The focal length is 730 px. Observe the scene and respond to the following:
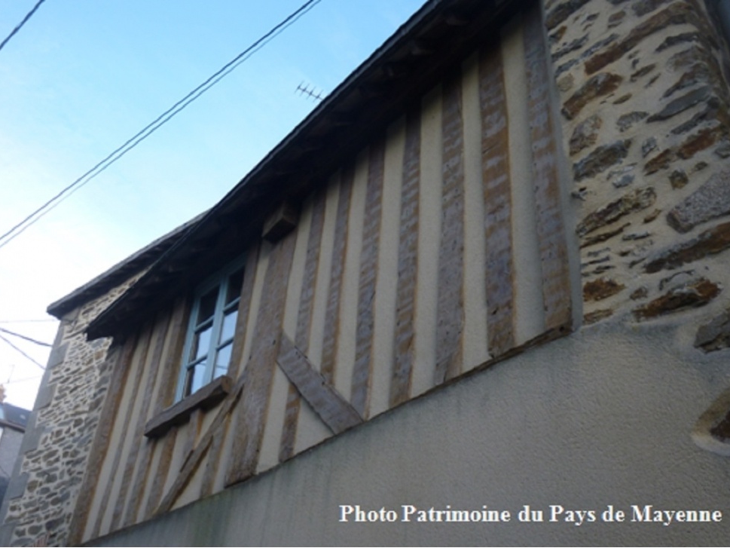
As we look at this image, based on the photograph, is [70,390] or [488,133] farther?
[70,390]

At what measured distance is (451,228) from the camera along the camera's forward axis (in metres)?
3.52

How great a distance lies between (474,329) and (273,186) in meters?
2.44

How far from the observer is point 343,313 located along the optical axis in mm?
4002

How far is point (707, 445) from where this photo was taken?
6.71 ft

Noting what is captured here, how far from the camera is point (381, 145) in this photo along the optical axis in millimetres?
4465

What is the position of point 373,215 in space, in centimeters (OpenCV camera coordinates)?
(5, -34, 419)

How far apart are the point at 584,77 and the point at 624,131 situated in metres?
0.39

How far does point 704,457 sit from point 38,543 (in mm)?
7139

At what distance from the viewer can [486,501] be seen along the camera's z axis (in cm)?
253

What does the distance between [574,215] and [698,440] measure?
1.00 metres

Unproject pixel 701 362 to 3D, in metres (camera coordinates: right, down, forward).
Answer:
(0.98, 0.26, 2.15)

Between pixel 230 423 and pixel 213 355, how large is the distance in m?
0.82

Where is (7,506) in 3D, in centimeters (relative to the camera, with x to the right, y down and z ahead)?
(-416, 271, 839)

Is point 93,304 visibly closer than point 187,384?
No

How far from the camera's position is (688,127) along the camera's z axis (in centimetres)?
252

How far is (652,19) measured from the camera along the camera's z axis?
9.29 feet

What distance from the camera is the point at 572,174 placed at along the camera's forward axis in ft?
9.37

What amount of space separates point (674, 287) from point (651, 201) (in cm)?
36

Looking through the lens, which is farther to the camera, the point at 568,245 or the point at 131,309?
the point at 131,309

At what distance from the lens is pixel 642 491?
2.11m

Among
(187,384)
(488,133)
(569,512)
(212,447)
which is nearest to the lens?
(569,512)

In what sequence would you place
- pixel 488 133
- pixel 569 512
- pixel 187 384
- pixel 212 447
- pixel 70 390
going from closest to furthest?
pixel 569 512, pixel 488 133, pixel 212 447, pixel 187 384, pixel 70 390
